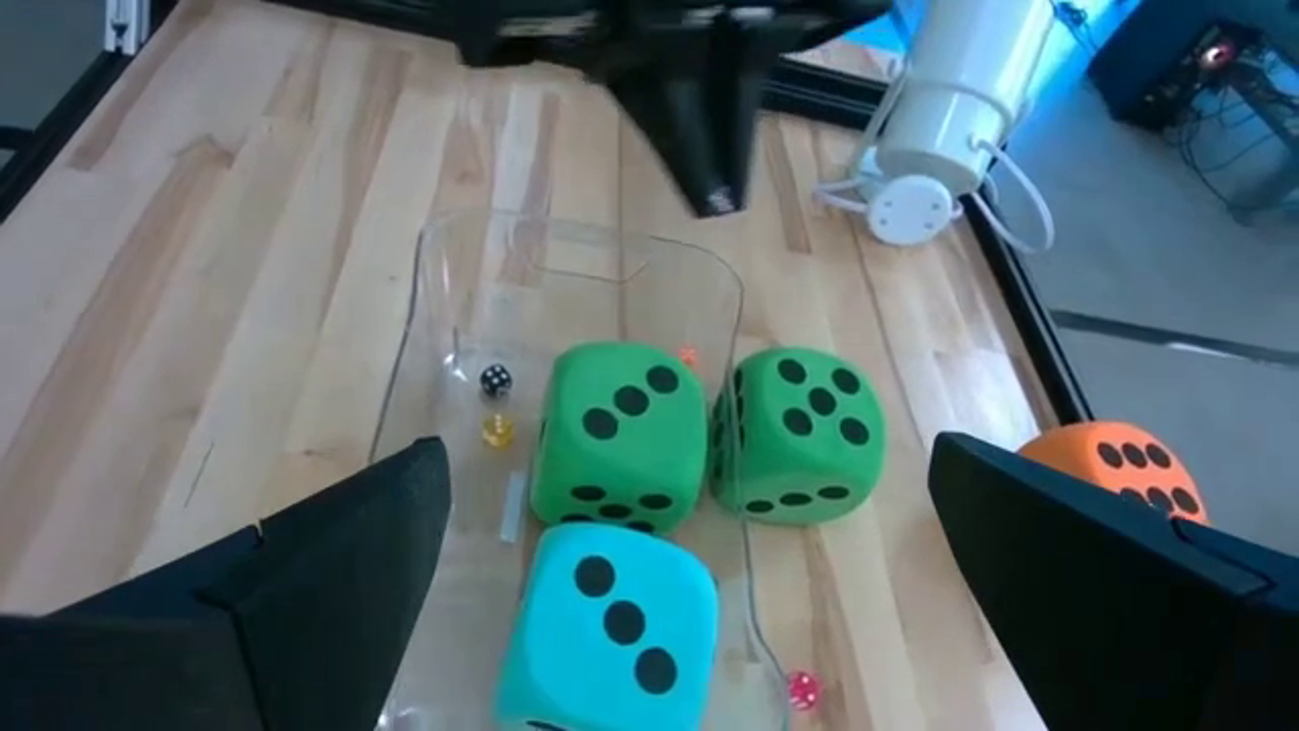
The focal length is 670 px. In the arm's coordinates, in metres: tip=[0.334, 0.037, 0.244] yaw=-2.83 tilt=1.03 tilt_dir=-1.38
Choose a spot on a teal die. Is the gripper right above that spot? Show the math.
Teal die: at (605, 671)
Spot straight below the gripper: (581, 697)
Offset right in the image ~ 0.009 m
Offset up in the image ~ 0.009 m
Image right, in the arm's axes = (cos(yaw), sin(yaw)) = (cos(-2.83), sin(-2.83)) = (-0.952, -0.307)
Image up, in the arm's axes = (-sin(yaw), cos(yaw)) = (0.307, -0.952)
Move = offset right * image right + offset up * image up = 0.009 * (-0.952, -0.307) + 0.009 * (0.307, -0.952) = (-0.006, -0.011) m
Target = tip + move = (0.334, 0.037) + (-0.006, -0.011) = (0.328, 0.026) m
Length of the move = sqrt((-0.006)**2 + (-0.011)**2) = 0.013 m
Lined up (within 0.02 m)? 0.013 < 0.02, so yes
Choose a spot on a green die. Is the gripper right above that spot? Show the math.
Green die: at (620, 463)
Spot straight below the gripper: (581, 697)
Offset right in the image ~ 0.011 m
Offset up in the image ~ 0.097 m
Image right, in the arm's axes = (cos(yaw), sin(yaw)) = (cos(-2.83), sin(-2.83)) = (-0.952, -0.307)
Image up, in the arm's axes = (-sin(yaw), cos(yaw)) = (0.307, -0.952)
Move = offset right * image right + offset up * image up = 0.011 * (-0.952, -0.307) + 0.097 * (0.307, -0.952) = (0.019, -0.096) m
Target = tip + move = (0.334, 0.037) + (0.019, -0.096) = (0.353, -0.059) m
Length of the move = sqrt(0.019**2 + (-0.096)**2) = 0.098 m
Lined up (within 0.02 m)? 0.098 >= 0.02, so no
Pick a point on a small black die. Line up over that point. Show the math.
Small black die: at (494, 378)
Spot straight below the gripper: (581, 697)
Offset right in the image ~ -0.056 m
Offset up in the image ~ 0.181 m
Image right, in the arm's axes = (cos(yaw), sin(yaw)) = (cos(-2.83), sin(-2.83)) = (-0.952, -0.307)
Image up, in the arm's axes = (-sin(yaw), cos(yaw)) = (0.307, -0.952)
Move = offset right * image right + offset up * image up = -0.056 * (-0.952, -0.307) + 0.181 * (0.307, -0.952) = (0.109, -0.155) m
Target = tip + move = (0.334, 0.037) + (0.109, -0.155) = (0.443, -0.118) m
Length of the move = sqrt(0.109**2 + (-0.155)**2) = 0.189 m
Already lined up (within 0.02 m)? 0.189 >= 0.02, so no
